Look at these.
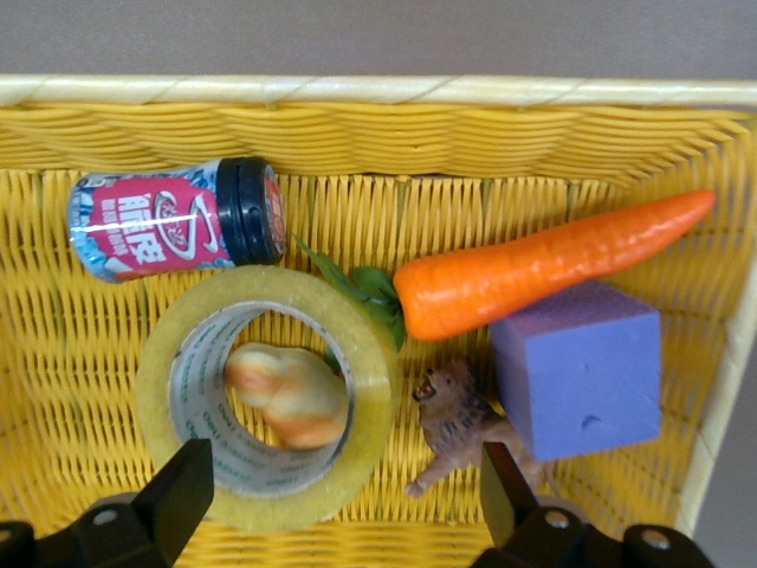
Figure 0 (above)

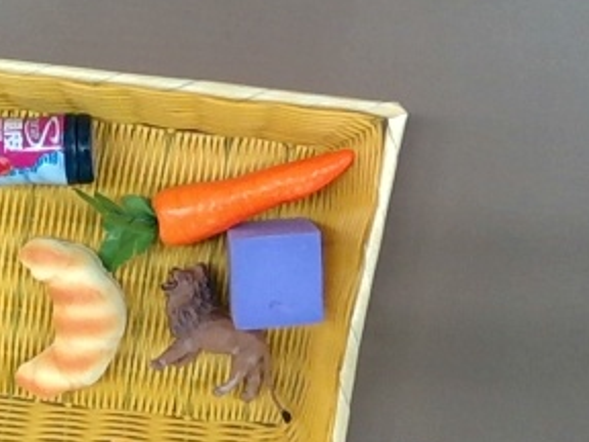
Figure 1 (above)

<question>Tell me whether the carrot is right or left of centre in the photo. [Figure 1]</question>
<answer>Left</answer>
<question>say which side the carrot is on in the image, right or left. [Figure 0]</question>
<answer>Right</answer>
